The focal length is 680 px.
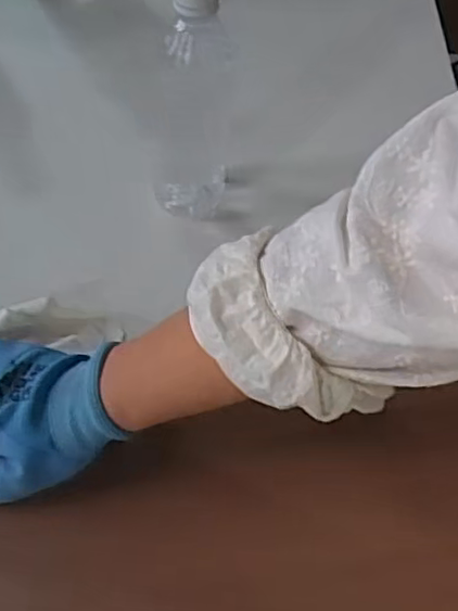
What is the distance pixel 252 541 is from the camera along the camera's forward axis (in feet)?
1.458

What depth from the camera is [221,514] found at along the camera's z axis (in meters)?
0.449

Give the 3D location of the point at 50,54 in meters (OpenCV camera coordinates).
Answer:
(-0.193, -0.270, 0.709)

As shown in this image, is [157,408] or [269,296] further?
[157,408]

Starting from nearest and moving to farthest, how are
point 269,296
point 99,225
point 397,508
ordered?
point 269,296
point 397,508
point 99,225

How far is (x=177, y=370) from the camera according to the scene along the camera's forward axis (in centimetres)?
40.1

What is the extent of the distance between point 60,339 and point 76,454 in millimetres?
114

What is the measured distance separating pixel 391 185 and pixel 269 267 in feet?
0.263

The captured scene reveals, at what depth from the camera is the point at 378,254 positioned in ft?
1.049

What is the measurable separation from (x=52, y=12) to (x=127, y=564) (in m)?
0.612

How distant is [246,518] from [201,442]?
56 millimetres

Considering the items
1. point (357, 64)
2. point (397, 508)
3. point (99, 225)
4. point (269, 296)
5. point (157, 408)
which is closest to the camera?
point (269, 296)

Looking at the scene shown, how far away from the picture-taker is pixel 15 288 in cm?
62.8

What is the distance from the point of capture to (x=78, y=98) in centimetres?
67.2

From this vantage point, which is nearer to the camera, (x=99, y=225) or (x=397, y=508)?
(x=397, y=508)

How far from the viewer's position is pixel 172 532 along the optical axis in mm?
443

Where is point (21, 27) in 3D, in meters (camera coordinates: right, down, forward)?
(-0.234, -0.312, 0.734)

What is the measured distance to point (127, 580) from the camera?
431mm

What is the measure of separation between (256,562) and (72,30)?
1.926 feet

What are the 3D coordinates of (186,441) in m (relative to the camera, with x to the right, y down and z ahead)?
(-0.029, 0.089, 0.466)

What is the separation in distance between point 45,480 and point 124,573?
75 mm

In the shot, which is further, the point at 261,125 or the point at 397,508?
the point at 261,125

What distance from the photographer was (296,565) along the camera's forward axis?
1.443 feet
